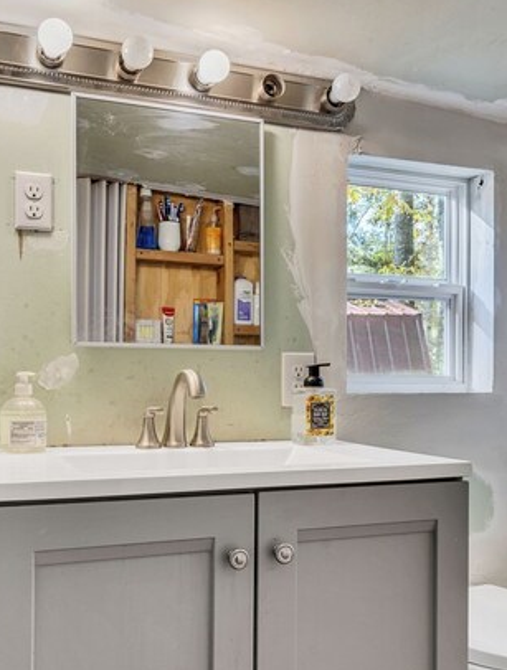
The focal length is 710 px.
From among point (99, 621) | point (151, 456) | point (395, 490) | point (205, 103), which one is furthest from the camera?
point (205, 103)

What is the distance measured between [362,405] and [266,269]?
1.44 feet

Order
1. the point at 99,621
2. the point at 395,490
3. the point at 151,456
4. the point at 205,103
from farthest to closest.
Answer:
1. the point at 205,103
2. the point at 151,456
3. the point at 395,490
4. the point at 99,621

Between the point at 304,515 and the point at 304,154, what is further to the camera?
the point at 304,154

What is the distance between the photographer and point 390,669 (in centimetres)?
117

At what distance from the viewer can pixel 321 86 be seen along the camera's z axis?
1883 millimetres

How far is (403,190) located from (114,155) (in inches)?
33.6

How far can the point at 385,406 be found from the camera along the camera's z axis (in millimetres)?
1921

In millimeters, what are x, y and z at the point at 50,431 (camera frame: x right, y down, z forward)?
(-449, 215, 1535)

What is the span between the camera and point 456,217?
2185mm

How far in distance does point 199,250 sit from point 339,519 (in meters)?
0.79

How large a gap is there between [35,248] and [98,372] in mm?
294

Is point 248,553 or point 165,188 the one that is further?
point 165,188

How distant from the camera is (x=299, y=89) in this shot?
1.86m

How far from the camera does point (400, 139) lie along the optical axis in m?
2.02

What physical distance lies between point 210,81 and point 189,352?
23.6 inches

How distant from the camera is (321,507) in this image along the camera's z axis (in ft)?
3.75

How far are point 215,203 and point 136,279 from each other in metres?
0.27

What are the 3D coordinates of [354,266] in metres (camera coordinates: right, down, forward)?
(0.27, -0.17, 1.98)

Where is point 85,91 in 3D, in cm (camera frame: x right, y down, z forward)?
(-37, -51, 164)

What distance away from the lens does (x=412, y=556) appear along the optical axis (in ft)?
4.00

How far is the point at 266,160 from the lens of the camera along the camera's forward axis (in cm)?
182

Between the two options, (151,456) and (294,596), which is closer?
(294,596)
